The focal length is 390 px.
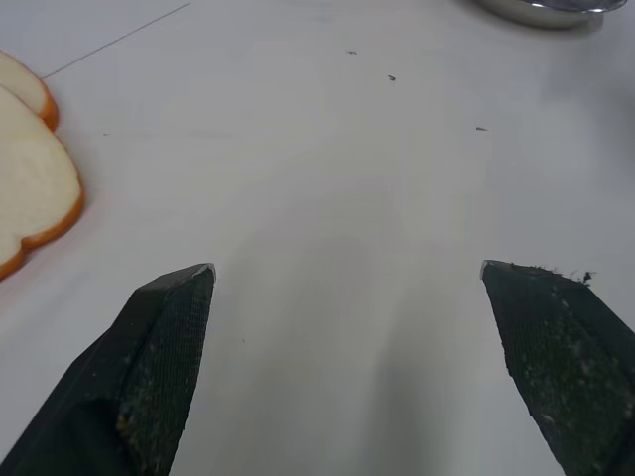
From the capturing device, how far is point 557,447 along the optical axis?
7.1 centimetres

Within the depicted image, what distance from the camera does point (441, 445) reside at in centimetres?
13.1

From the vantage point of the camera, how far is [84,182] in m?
0.182

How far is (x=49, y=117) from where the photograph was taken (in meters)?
0.199

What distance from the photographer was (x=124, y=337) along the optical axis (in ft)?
0.212

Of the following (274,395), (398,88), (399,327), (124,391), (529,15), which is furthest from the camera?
(529,15)

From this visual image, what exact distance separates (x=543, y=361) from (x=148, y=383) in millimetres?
72

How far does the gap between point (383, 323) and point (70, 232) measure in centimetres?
13.7

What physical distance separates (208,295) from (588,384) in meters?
0.081

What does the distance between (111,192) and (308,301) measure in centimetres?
10.5

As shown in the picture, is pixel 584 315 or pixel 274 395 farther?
pixel 274 395

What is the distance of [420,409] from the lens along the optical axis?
0.454 feet

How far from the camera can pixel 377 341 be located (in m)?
0.152

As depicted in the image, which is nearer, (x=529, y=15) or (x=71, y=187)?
(x=71, y=187)

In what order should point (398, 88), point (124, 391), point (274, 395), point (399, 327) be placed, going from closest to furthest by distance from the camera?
point (124, 391), point (274, 395), point (399, 327), point (398, 88)

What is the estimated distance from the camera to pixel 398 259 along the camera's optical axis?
17.4 centimetres

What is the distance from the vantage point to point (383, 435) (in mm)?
133

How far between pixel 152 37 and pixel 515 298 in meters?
0.275

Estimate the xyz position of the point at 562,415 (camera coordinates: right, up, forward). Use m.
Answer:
(0.044, -0.031, 0.070)

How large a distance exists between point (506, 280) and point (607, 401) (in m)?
0.035

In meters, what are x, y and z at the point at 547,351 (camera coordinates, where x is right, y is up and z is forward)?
(0.044, -0.021, 0.074)

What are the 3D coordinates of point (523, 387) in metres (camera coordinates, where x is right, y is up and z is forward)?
(0.043, -0.031, 0.082)

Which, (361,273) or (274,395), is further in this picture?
(361,273)
